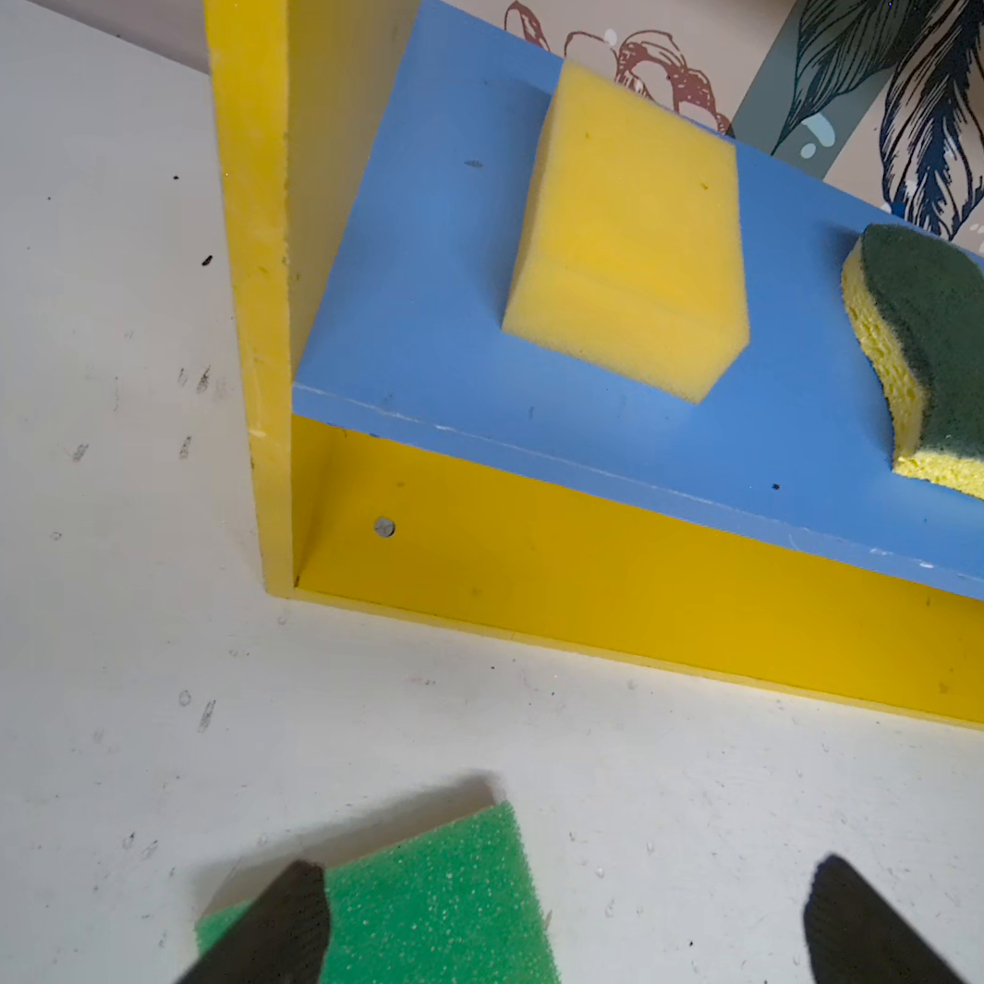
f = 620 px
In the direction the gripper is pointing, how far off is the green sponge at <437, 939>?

8.1 centimetres from the fingertips.

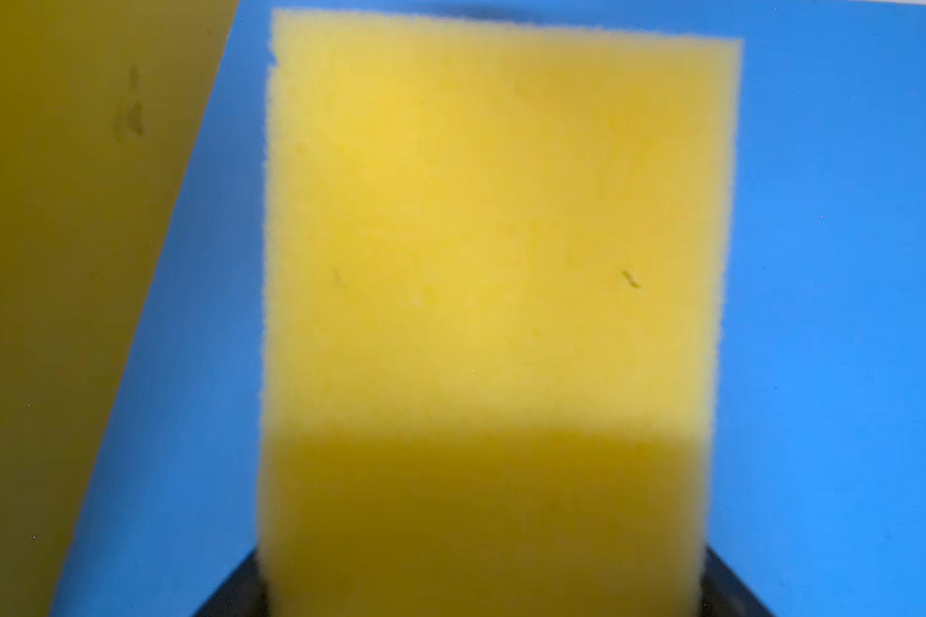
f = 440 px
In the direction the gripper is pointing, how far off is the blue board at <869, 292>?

3.7 centimetres from the fingertips.

